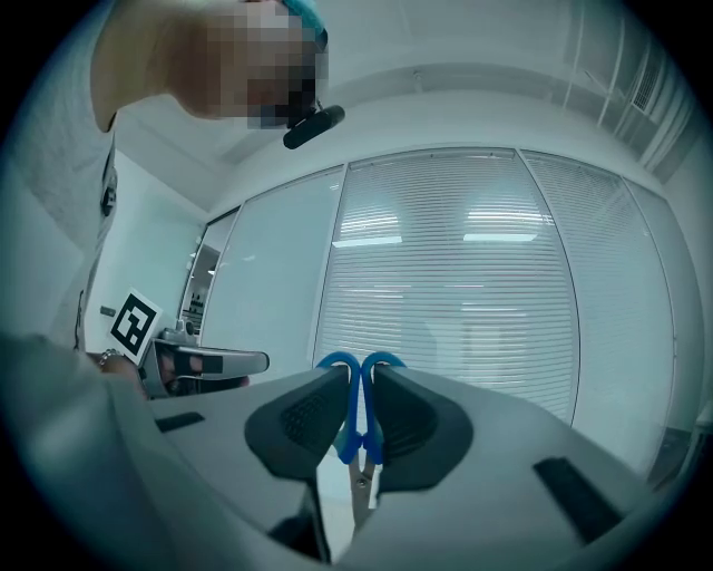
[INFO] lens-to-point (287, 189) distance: 44.1 inches
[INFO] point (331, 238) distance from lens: 32.6 inches
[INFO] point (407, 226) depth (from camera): 28.5 inches
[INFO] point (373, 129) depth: 40.1 inches
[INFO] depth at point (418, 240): 27.0 inches
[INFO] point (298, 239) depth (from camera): 35.8 inches
